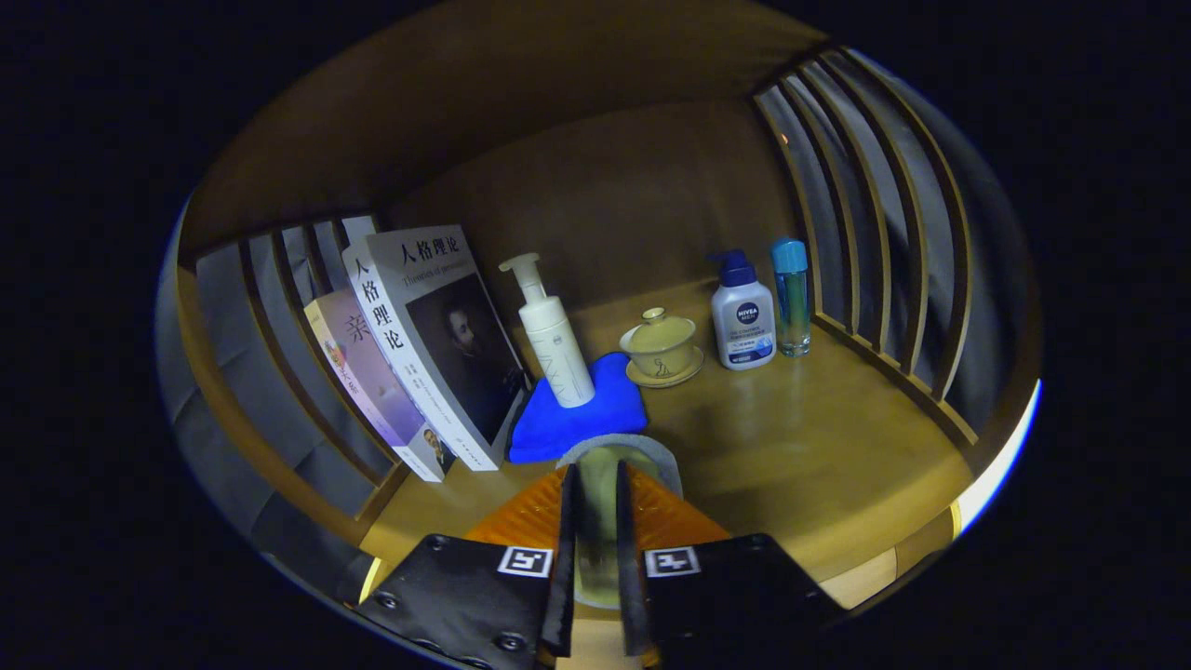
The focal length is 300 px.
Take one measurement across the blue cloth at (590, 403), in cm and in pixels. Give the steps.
True size ~ 12.7 cm
Edge pixels: (513, 428), (638, 388)
Size in the image = sqrt((638 - 513)**2 + (428 - 388)**2) = 131 px
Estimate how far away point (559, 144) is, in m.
0.28
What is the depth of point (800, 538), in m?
0.11
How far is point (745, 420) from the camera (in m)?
0.23
